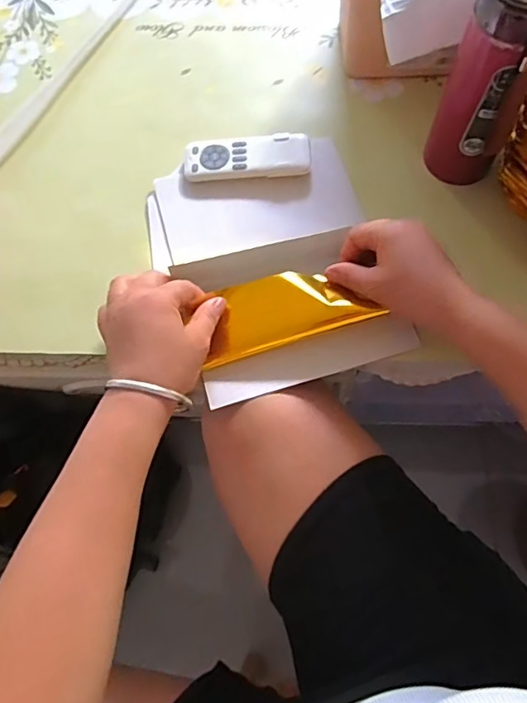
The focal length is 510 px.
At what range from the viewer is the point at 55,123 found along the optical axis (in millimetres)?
557

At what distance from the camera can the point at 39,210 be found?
52.2 centimetres

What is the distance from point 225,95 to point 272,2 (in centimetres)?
15.0

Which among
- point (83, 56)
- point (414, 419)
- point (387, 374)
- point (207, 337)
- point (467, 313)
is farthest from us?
point (414, 419)

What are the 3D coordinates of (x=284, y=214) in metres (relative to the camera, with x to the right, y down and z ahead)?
(0.021, -0.135, 0.496)

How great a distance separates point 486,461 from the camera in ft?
3.080

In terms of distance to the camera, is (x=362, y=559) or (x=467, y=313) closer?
(x=467, y=313)

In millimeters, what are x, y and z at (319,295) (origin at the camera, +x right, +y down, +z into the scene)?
(49, -48, 435)

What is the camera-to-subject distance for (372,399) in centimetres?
79.8

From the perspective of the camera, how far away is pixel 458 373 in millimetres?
478

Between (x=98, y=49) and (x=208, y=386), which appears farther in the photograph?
(x=98, y=49)

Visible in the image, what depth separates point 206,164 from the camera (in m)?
0.506

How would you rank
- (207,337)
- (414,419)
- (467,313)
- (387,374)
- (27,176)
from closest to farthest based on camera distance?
1. (467,313)
2. (207,337)
3. (387,374)
4. (27,176)
5. (414,419)

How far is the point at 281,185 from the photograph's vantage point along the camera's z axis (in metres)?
0.501

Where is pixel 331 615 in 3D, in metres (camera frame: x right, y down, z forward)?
(0.064, 0.243, 0.487)

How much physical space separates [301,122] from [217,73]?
11.8 centimetres

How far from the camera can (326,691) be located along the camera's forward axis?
18.49 inches

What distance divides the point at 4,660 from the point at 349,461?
0.854 feet

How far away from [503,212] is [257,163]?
248 mm

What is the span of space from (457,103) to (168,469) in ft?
2.200

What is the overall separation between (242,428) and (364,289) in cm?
15.2

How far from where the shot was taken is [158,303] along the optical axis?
15.46 inches

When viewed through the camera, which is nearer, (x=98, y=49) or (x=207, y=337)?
(x=207, y=337)
